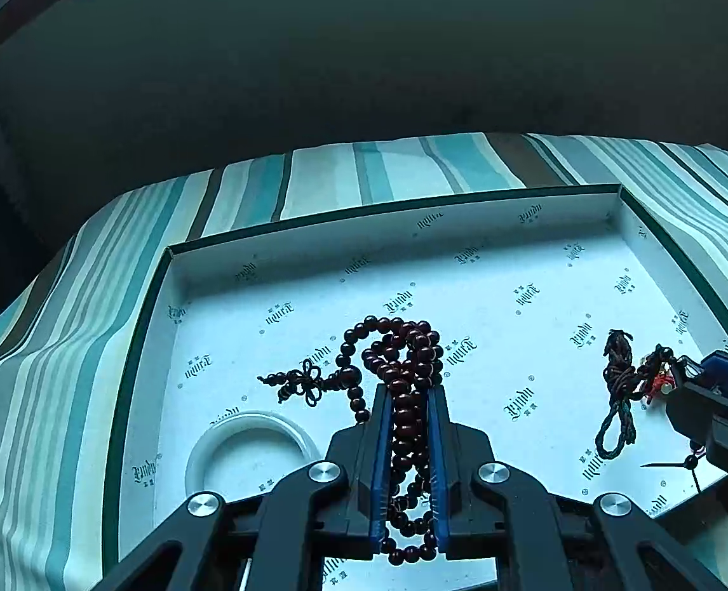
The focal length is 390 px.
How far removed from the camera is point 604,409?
16.4 cm

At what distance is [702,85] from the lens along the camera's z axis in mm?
523

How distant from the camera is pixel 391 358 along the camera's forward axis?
130 millimetres

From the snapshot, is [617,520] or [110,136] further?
[110,136]

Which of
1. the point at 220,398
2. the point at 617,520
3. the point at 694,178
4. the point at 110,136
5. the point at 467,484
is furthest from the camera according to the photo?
the point at 110,136

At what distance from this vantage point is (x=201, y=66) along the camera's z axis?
50.7 centimetres

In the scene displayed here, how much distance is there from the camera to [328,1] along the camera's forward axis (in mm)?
461

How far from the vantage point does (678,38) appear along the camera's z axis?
460mm

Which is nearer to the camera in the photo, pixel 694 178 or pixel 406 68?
pixel 694 178

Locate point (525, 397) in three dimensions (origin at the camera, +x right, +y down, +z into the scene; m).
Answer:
(0.079, 0.051, 0.177)

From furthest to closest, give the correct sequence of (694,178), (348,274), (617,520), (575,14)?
(575,14) → (694,178) → (348,274) → (617,520)

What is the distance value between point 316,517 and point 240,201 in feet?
1.114

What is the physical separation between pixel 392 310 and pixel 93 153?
2.271 feet

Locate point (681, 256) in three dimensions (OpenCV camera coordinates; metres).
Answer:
(0.198, -0.026, 0.185)

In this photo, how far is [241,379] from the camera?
0.205 meters

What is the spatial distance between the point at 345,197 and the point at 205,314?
0.149 m

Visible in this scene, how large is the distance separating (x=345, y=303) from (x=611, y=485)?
17.7 cm

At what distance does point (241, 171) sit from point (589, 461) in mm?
412

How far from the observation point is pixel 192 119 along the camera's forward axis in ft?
1.867

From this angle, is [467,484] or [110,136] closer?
[467,484]

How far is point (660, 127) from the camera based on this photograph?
61.5cm

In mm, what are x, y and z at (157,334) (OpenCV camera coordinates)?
(-126, 22, 212)

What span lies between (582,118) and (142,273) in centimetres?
75.7
